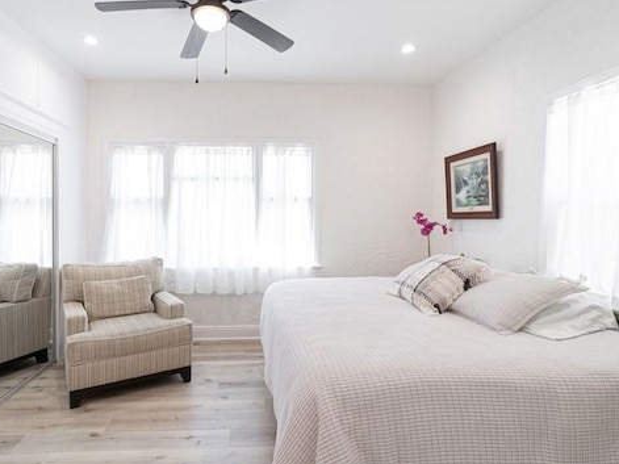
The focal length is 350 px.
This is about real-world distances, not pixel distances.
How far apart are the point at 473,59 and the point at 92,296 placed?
3933 millimetres

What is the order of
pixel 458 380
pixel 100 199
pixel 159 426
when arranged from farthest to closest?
pixel 100 199 → pixel 159 426 → pixel 458 380

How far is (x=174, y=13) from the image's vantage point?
226 cm

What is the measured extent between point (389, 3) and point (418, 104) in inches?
70.7

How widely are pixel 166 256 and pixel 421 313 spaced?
8.51 ft

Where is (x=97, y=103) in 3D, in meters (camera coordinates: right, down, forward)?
(-2.25, -1.37, 3.38)

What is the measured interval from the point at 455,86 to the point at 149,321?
358 cm

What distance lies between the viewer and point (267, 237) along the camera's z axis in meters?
3.71

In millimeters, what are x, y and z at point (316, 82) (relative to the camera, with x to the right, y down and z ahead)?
(55, -1617, 3675)

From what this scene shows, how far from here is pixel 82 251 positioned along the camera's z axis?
339cm

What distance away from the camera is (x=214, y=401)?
247cm

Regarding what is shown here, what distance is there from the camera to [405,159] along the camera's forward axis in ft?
13.0

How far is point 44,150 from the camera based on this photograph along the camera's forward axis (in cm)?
272

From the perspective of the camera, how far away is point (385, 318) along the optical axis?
1976 millimetres

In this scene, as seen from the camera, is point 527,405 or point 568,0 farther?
point 568,0

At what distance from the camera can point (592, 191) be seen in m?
2.23

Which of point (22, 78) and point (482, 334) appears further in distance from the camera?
point (22, 78)

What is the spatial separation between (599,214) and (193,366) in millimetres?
3098

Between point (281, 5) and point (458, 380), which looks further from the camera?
point (281, 5)

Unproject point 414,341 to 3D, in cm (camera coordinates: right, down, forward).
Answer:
(46, 48, 163)

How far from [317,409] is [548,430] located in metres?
0.82

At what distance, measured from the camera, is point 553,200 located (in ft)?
8.19

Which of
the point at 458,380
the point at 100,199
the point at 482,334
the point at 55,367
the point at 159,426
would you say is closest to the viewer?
the point at 458,380
